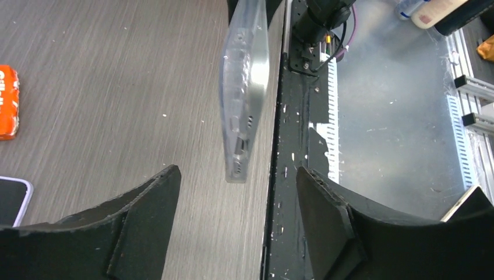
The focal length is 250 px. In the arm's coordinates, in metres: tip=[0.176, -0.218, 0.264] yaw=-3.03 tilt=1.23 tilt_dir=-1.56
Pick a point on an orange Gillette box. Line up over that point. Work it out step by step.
Orange Gillette box: at (11, 126)
Where the gripper would land: (195, 208)
Offset right in the picture ≈ -0.244 m
Offset up in the picture ≈ 0.093 m
Picture right, in the arm's axes = (cos(yaw), sin(yaw)) = (cos(-3.03), sin(-3.03)) = (-0.994, -0.111)
Picture up, in the arm's axes = (-sin(yaw), cos(yaw)) = (0.111, -0.994)
Move = offset right · picture right + offset up · picture up = -0.244 · (-0.994, -0.111) + 0.093 · (0.111, -0.994) = (0.253, -0.065) m
Target = tip + move = (0.176, -0.218) + (0.253, -0.065) = (0.429, -0.283) m
Distance to move = √(0.253² + (-0.065)²) = 0.261 m
Lined up before moving (within 0.02 m)? 0.261 ≥ 0.02, so no
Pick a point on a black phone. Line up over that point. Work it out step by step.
Black phone: at (16, 188)
Where the gripper would land: (195, 208)
Offset right in the picture ≈ -0.224 m
Offset up in the picture ≈ 0.017 m
Picture right, in the arm's axes = (cos(yaw), sin(yaw)) = (cos(-3.03), sin(-3.03)) = (-0.994, -0.111)
Picture up, in the arm's axes = (-sin(yaw), cos(yaw)) = (0.111, -0.994)
Move = offset right · picture right + offset up · picture up = -0.224 · (-0.994, -0.111) + 0.017 · (0.111, -0.994) = (0.225, 0.008) m
Target = tip + move = (0.176, -0.218) + (0.225, 0.008) = (0.401, -0.210) m
Distance to move = √(0.225² + 0.008²) = 0.225 m
Lined up before moving (within 0.02 m)? 0.225 ≥ 0.02, so no
